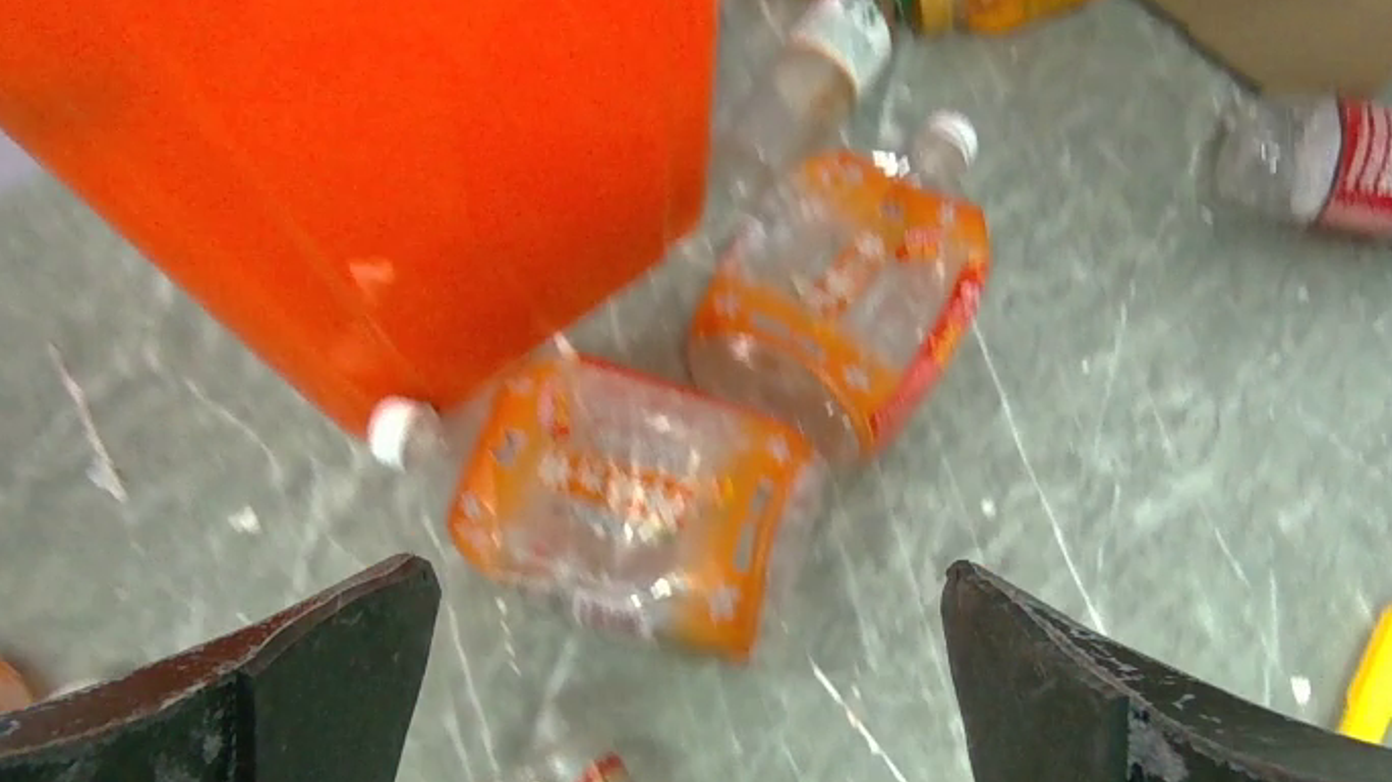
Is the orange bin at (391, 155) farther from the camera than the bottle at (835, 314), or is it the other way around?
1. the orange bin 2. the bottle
2.
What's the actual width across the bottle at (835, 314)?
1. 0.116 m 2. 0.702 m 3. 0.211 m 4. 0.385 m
1.
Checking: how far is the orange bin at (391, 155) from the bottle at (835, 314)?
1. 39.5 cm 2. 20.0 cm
2.
